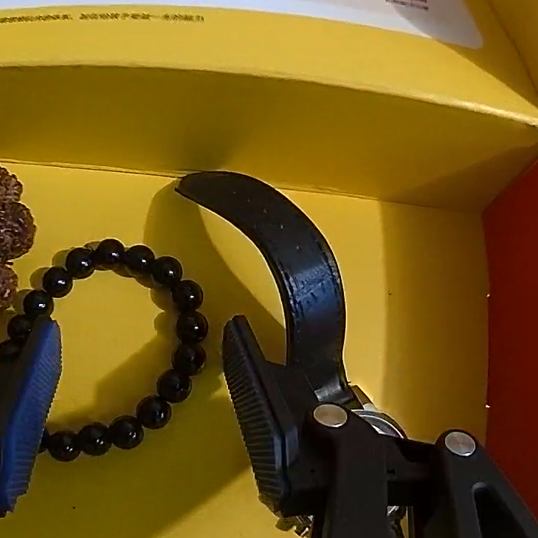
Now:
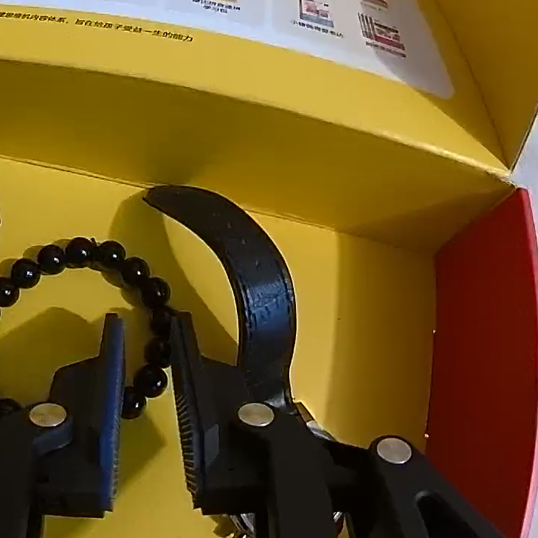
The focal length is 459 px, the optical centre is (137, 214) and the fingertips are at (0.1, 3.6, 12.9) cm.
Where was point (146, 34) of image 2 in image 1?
[155, 19]
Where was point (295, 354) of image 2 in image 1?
[346, 336]
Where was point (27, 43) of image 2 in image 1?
[34, 45]
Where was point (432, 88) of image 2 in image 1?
[459, 39]
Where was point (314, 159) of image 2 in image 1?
[347, 129]
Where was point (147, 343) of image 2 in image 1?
[176, 348]
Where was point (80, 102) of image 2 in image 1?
[97, 99]
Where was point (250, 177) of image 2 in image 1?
[283, 154]
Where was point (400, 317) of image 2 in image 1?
[451, 283]
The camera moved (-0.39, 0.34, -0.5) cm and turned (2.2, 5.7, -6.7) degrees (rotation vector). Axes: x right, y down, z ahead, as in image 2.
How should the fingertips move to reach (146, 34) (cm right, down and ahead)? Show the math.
In image 1: (155, 19)
Lens distortion: too large to triangulate
Depth by eye: about 13.2 cm
Right of the camera: about 0.3 cm
Down from the camera: about -5.5 cm
From the fingertips = (right, down, depth) - fingertips = (0.3, -5.5, 13.2) - (0.1, 3.6, 12.9) = (0.2, -9.1, 0.3) cm
Between the fingers? no
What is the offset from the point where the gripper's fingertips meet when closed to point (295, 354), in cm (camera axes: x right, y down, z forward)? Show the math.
In image 1: (346, 336)
Lens distortion: too large to triangulate
Depth by eye: about 13.5 cm
Right of the camera: about 5.0 cm
Down from the camera: about 4.4 cm
From the fingertips = (right, down, depth) - fingertips = (5.0, 4.4, 13.5) - (0.1, 3.6, 12.9) = (4.9, 0.8, 0.6) cm
Between the fingers? maybe
